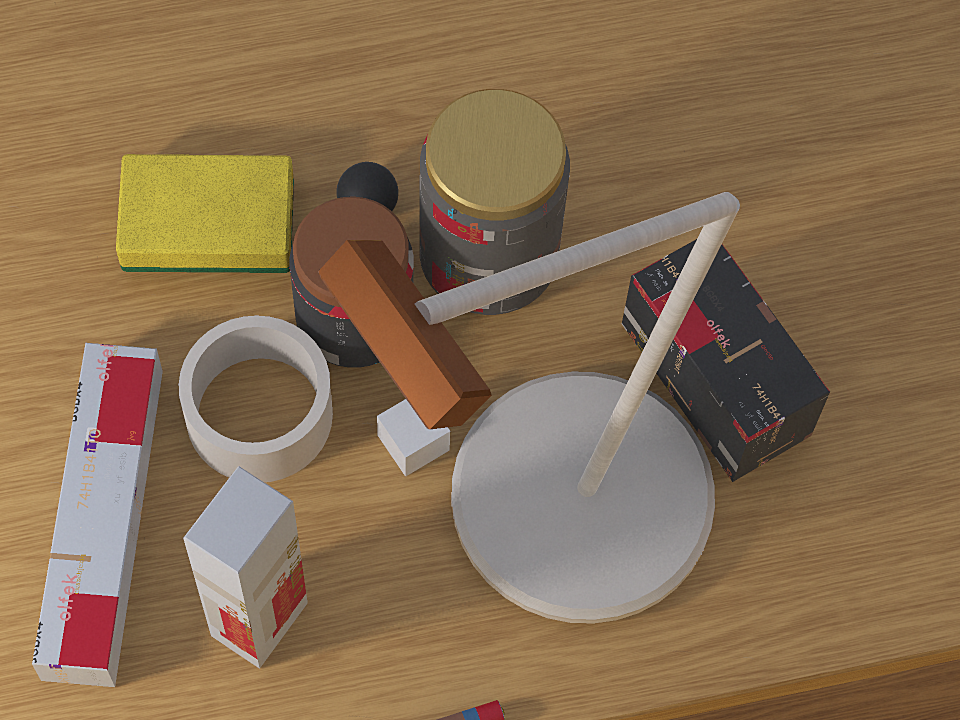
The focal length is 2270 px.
Q: For this image, determine the depth of the jar @ (491,191). (Unit: feet)
A: About 4.3 ft
Q: For this image, determine the depth of the cube @ (410,438). (Unit: feet)
A: About 4.5 ft
Q: For this image, determine the depth of the spot at pixel (619,528). (Unit: feet)
A: About 4.5 ft
Q: For this image, determine the depth of the box @ (248,566). (Unit: feet)
A: About 3.9 ft
